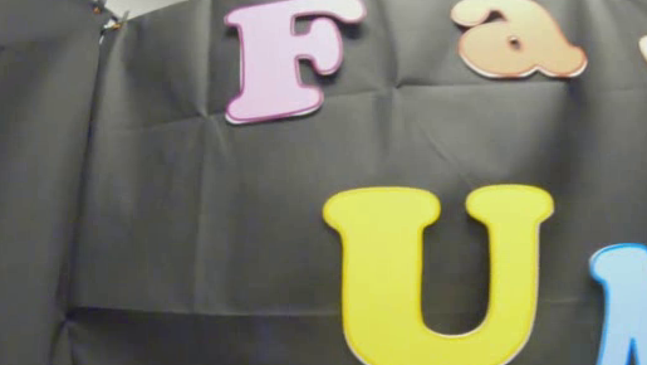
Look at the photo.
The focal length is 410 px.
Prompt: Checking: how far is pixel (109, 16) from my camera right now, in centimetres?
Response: 101.4 cm

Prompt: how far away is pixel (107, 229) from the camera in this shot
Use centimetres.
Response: 73.5 cm

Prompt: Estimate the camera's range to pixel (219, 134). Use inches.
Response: 30.2 in

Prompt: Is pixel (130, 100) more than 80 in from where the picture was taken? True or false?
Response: False

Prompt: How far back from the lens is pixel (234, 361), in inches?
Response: 23.3 in

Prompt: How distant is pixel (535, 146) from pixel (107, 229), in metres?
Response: 0.840 m

